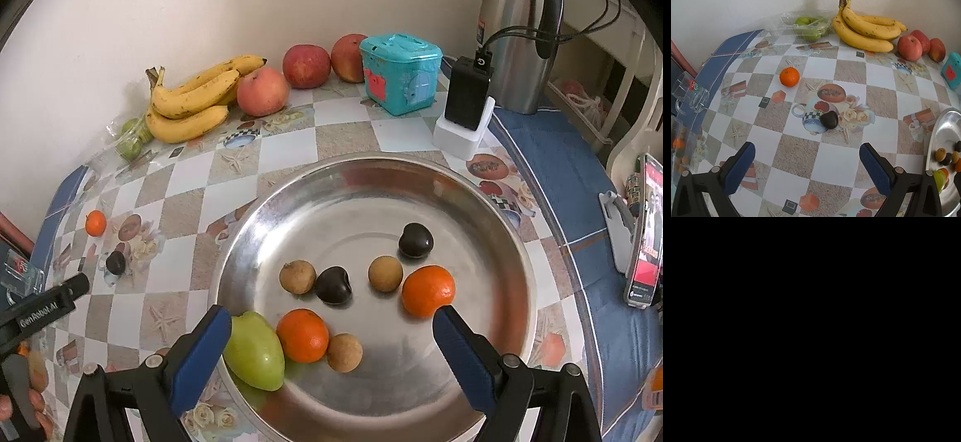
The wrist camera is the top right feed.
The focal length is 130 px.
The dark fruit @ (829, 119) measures 27 millimeters across.
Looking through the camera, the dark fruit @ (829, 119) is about 187 millimeters away.
